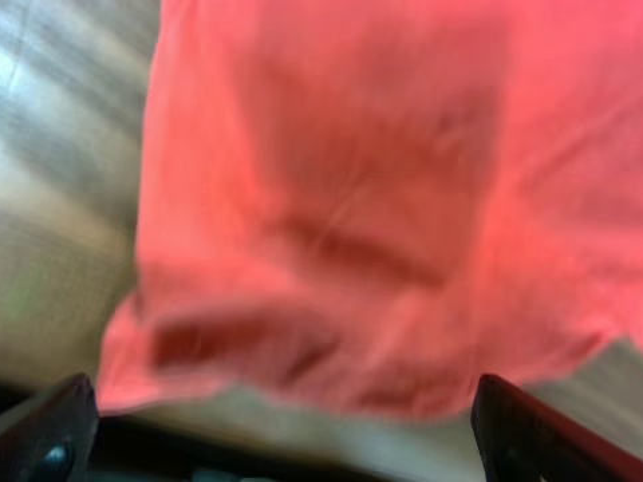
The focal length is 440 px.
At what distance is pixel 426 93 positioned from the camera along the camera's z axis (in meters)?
0.12

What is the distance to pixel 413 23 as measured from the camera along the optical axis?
107 millimetres

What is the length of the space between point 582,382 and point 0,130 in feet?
0.85

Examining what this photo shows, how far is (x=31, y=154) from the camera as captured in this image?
0.11m

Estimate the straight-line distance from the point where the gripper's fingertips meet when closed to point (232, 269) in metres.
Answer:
0.06

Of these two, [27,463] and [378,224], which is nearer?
[27,463]

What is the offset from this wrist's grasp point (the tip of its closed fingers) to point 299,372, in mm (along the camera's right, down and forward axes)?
(-1, 21, 86)

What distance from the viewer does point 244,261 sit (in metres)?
0.14

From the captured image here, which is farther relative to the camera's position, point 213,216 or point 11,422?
point 213,216

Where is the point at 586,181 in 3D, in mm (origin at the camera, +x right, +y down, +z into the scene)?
(85, -19, 146)

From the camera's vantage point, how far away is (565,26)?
0.11 m

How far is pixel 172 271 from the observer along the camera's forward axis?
0.14 m

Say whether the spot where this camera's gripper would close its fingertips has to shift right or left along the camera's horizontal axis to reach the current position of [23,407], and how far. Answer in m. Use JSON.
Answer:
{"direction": "left", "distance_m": 0.044}

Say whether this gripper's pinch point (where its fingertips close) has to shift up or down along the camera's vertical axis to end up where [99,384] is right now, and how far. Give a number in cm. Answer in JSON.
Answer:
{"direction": "down", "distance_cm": 2.5}

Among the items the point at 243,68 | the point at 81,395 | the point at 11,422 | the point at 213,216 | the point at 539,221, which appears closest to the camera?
the point at 11,422

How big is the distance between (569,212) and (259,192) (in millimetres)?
105

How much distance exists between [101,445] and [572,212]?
0.650 ft

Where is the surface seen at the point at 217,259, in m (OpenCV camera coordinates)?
(-0.034, 0.006, 0.142)

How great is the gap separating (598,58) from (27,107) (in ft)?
0.49

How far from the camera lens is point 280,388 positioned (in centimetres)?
18.2

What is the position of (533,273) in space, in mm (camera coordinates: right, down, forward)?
(79, 12, 169)

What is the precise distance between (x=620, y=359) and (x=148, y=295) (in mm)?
215

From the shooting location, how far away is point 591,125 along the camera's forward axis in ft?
0.44

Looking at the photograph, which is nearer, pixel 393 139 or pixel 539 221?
pixel 393 139

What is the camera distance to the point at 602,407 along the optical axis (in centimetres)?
24.4

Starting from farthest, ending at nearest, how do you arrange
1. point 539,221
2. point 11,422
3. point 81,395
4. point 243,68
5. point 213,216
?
1. point 539,221
2. point 213,216
3. point 243,68
4. point 81,395
5. point 11,422

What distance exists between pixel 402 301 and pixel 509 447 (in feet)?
0.28
